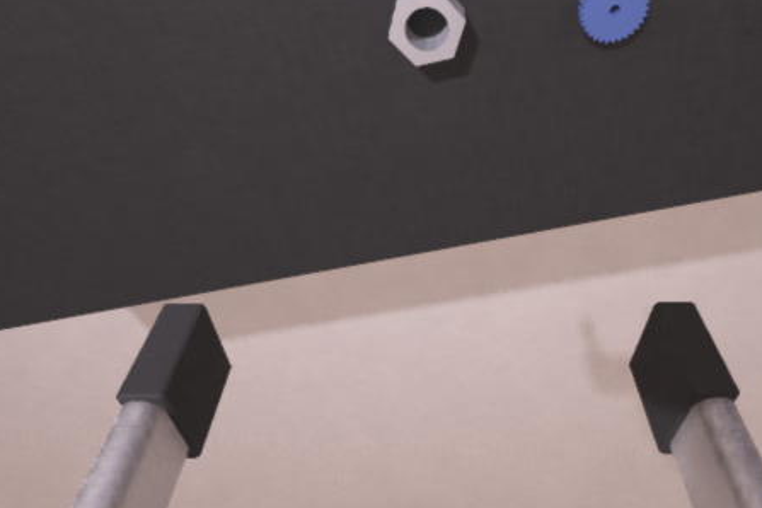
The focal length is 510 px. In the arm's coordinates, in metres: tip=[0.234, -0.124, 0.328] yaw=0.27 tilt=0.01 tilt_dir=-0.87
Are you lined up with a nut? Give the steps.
Nut: at (427, 45)
Going straight down, the gripper lands at: (430, 5)
Offset right in the image ≈ -0.001 m
Offset up in the image ≈ -0.019 m
Image right, in the arm's axes = (cos(yaw), sin(yaw)) = (cos(0.27), sin(0.27)) = (0.964, 0.267)
Image up, in the arm's axes = (-sin(yaw), cos(yaw)) = (-0.267, 0.964)
Move = offset right × image right + offset up × image up = -0.001 × (0.964, 0.267) + (-0.019) × (-0.267, 0.964) = (0.004, -0.019) m
Goal = tip + move = (0.234, -0.124) + (0.004, -0.019) = (0.238, -0.143) m
Length of the move = √(0.004² + (-0.019)²) = 0.019 m
Lined up (within 0.02 m)? 0.019 < 0.02, so yes
